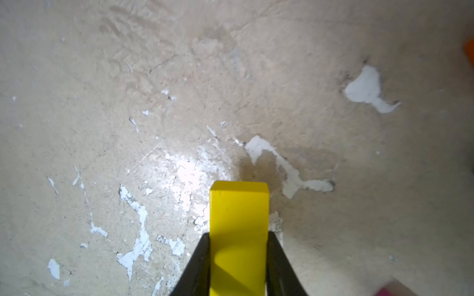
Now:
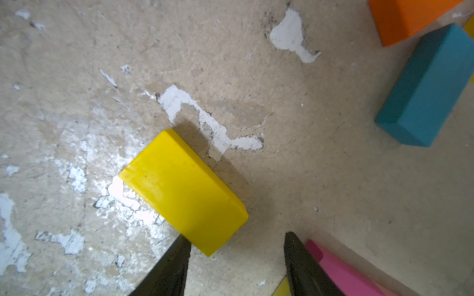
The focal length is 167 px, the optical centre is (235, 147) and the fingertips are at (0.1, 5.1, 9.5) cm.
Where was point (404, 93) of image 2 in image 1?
out of view
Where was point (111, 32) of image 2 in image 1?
[216, 99]
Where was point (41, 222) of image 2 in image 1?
[160, 229]
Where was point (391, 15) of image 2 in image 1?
out of view
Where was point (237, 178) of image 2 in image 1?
[307, 216]
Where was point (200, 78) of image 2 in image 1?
[279, 130]
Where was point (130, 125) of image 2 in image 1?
[223, 165]
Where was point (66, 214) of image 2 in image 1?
[175, 226]
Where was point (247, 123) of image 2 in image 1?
[319, 168]
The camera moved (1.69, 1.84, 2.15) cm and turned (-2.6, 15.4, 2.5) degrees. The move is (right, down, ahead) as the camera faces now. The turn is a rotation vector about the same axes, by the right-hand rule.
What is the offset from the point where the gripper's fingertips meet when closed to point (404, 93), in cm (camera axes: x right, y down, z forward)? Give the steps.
Same point in image 1: out of view, so can't triangulate
Depth by eye: about 9.7 cm
Right of the camera: about 9.9 cm
Down from the camera: about -2.9 cm
Offset = (right, down, depth) - fingertips = (9.9, -2.9, 9.7) - (0.1, 5.1, 9.5) = (9.8, -8.0, 0.2) cm
If I closed now, would that point be between the fingertips? no
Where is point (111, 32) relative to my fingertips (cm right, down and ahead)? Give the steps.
Same point in image 1: (216, 99)
Lens distortion: small
Corrected for the turn = (216, 99) rotated by (2.6, -15.4, -2.5) degrees = (165, 89)
Disparity in y = 89 - 32 = 57 px
Pixels from centre = 89 - 147 = -58 px
Depth = (focal length * move down - pixels from centre * move ahead) / disparity = (167 * 1.84 - (-58) * 2.15) / 57 = (307.28 - (-124.7)) / 57 = 431.98 / 57 = 7.6 cm
Right of the camera: about -5.6 cm
Down from the camera: about -4.9 cm
Offset = (right, down, depth) - fingertips = (-5.6, -4.9, 7.6) - (0.1, 5.1, 9.5) = (-5.7, -10.0, -1.9) cm
If I closed now, would that point be between the fingertips? no
